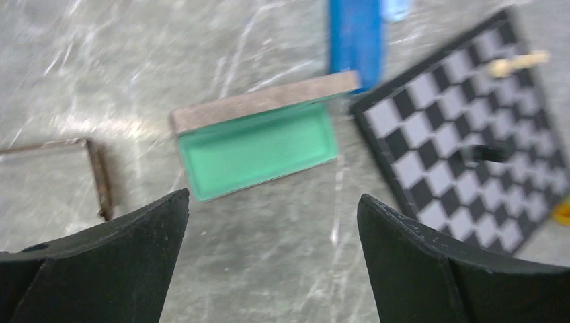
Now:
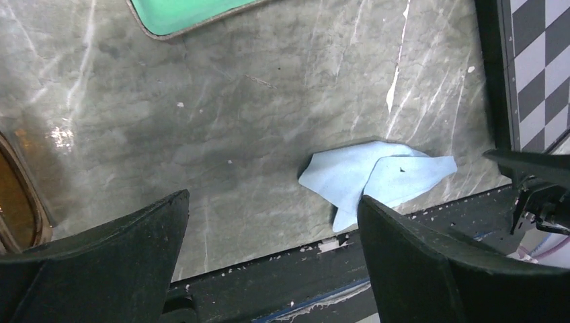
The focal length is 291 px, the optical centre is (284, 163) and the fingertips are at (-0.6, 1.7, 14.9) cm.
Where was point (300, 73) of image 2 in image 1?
[272, 220]
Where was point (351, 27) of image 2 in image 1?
[303, 196]
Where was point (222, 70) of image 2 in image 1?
[228, 217]
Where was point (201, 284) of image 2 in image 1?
out of view
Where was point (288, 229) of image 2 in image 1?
out of view
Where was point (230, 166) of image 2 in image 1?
[226, 272]
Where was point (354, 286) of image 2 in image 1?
out of view
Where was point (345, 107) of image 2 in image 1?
[302, 240]
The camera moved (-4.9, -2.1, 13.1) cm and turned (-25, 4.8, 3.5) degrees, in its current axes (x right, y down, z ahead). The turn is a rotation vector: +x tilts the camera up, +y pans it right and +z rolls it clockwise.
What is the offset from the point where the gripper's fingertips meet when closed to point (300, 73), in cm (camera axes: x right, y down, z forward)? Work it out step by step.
Same point in image 1: (272, 220)
Lens distortion: small
Corrected for the turn = (272, 220) rotated by (25, -4.8, -3.5) degrees = (246, 92)
Disparity in x = 246 - 300 = -54 px
Pixels from centre = 246 - 284 = -38 px
Depth = (focal length × move right - pixels from centre × move ahead) / disparity = (291 × (-4.9) - (-38) × 13.1) / (-54) = (-1425.9 - (-497.8)) / (-54) = -928.1 / (-54) = 17.2 cm
Right of the camera = (x - centre x) × depth / focal length = (300 - 284) × 17.2 / 291 = 0.9 cm
Down from the camera = (y - centre y) × depth / focal length = (73 - 163) × 17.2 / 291 = -5.3 cm
From the fingertips = (right, down, depth) - fingertips = (0.9, -5.3, 17.2) - (-0.6, 1.7, 14.9) = (1.5, -7.0, 2.3) cm
Would closing now pinch that exact spot? no
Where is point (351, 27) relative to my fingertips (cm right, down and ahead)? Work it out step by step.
Same point in image 1: (303, 196)
Lens distortion: small
Corrected for the turn = (303, 196) rotated by (25, -4.8, -3.5) degrees = (277, 65)
Disparity in x = 277 - 351 = -74 px
Pixels from centre = 277 - 284 = -7 px
Depth = (focal length × move right - pixels from centre × move ahead) / disparity = (291 × (-4.9) - (-7) × 13.1) / (-74) = (-1425.9 - (-91.7)) / (-74) = -1334.2 / (-74) = 18.0 cm
Right of the camera = (x - centre x) × depth / focal length = (351 - 284) × 18.0 / 291 = 4.1 cm
Down from the camera = (y - centre y) × depth / focal length = (27 - 163) × 18.0 / 291 = -8.4 cm
From the fingertips = (right, down, depth) - fingertips = (4.1, -8.4, 18.0) - (-0.6, 1.7, 14.9) = (4.7, -10.1, 3.1) cm
Would closing now pinch that exact spot? no
